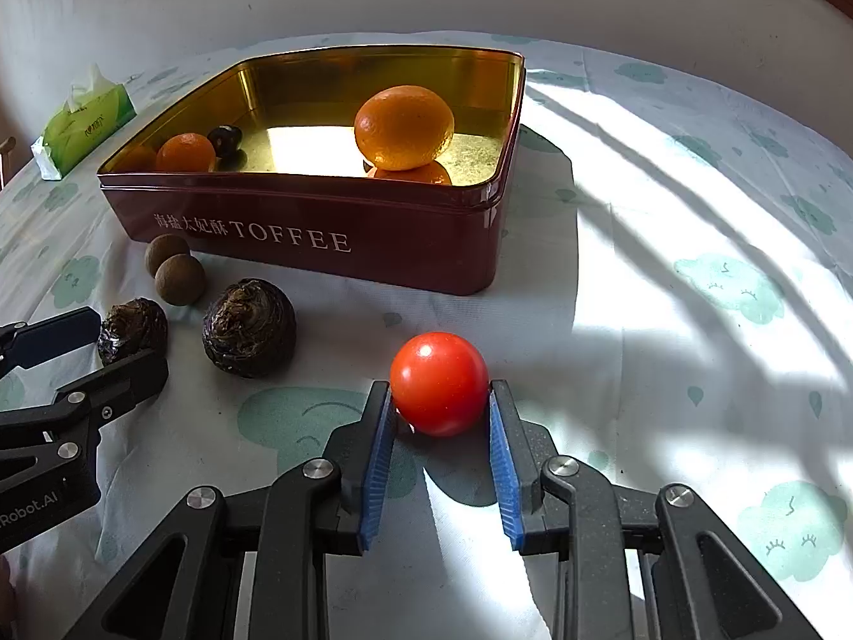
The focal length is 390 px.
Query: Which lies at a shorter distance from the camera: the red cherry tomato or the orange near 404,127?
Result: The red cherry tomato
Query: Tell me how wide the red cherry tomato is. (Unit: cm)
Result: 2.8 cm
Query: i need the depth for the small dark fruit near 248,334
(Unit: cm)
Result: 12.4 cm
